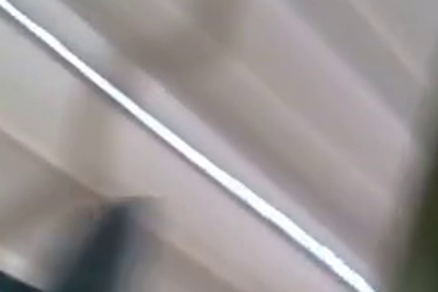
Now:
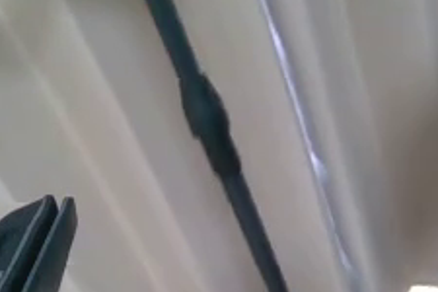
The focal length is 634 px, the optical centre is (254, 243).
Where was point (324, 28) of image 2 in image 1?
[261, 150]
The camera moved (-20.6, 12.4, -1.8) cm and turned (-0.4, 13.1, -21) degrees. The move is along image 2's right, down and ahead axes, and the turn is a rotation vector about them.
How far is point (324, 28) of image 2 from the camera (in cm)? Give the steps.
Same point in image 1: (261, 150)
Lens distortion: small
With the camera's turn undone = (261, 150) rotated by (0.4, -13.1, 21) degrees = (152, 126)
Shift in x = 152 - 324 = -172 px
Pixels from centre = 152 - 254 = -102 px
Depth = (focal length × move right - pixels from centre × move ahead) / shift = (634 × (-20.6) - (-102) × (-1.8)) / (-172) = (-13060.4 - 183.6) / (-172) = -13244 / (-172) = 77.0 cm
